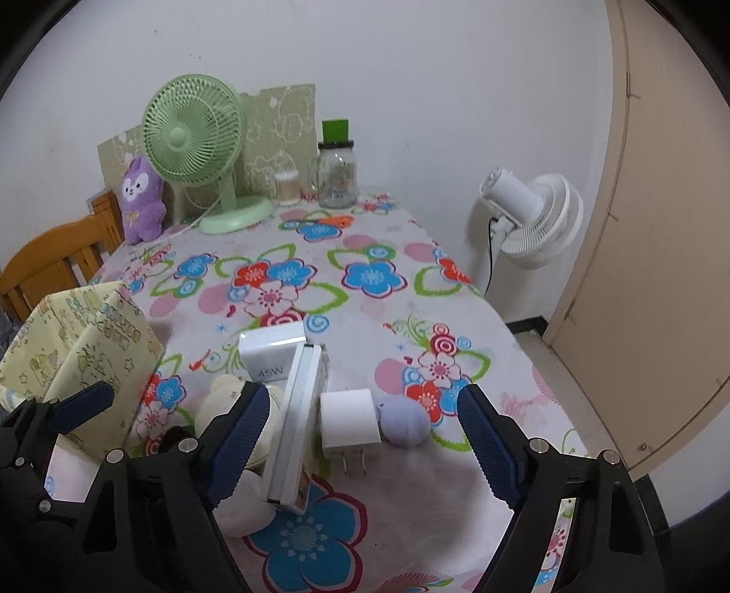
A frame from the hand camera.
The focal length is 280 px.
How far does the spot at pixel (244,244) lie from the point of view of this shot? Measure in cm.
I'd estimate 44.0 centimeters.
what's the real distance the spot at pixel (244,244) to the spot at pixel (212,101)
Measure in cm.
The distance is about 25.9 centimeters.
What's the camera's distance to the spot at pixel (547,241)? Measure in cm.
Somewhere near 53.1 centimeters.
